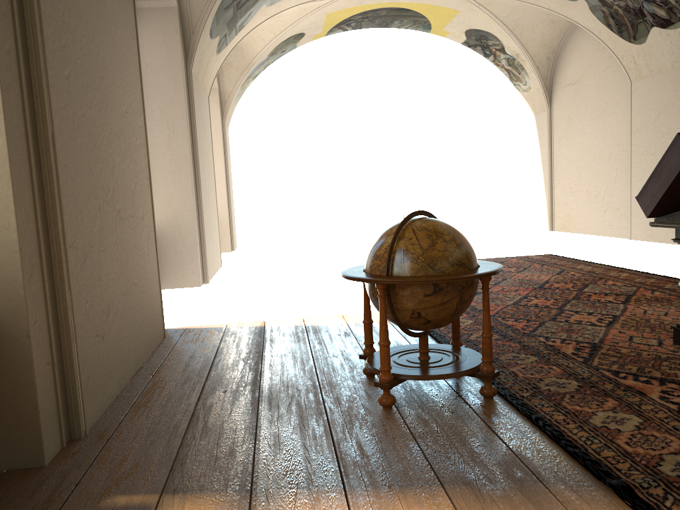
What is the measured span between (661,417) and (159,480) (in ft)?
10.5

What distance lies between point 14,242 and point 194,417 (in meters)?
1.77

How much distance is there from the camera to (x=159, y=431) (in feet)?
13.7

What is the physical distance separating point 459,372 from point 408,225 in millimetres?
1167

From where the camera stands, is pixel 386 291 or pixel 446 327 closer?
pixel 386 291

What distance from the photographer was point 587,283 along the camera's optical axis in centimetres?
924

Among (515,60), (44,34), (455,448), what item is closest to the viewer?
(455,448)

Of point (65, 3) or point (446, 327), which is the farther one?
point (446, 327)

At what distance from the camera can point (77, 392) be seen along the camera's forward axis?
4097 millimetres

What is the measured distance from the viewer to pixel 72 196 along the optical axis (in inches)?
168

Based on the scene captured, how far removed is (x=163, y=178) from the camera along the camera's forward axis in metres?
11.2

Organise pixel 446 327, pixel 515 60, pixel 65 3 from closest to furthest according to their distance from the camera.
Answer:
1. pixel 65 3
2. pixel 446 327
3. pixel 515 60

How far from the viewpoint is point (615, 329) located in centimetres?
624

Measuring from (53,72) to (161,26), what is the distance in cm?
762

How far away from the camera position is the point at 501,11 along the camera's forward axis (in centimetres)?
1795

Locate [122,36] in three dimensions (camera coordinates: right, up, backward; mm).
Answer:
(-2254, 2390, -6102)

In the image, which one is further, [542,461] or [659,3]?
[659,3]

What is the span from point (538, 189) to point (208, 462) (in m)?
20.1

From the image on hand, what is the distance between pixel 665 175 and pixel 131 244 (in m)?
5.05

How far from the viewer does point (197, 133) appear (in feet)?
38.9

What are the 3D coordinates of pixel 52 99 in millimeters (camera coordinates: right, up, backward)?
(-1954, 1135, -4005)

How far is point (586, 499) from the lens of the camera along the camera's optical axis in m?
2.97

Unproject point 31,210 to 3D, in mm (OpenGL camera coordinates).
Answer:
(-1965, 356, -3751)
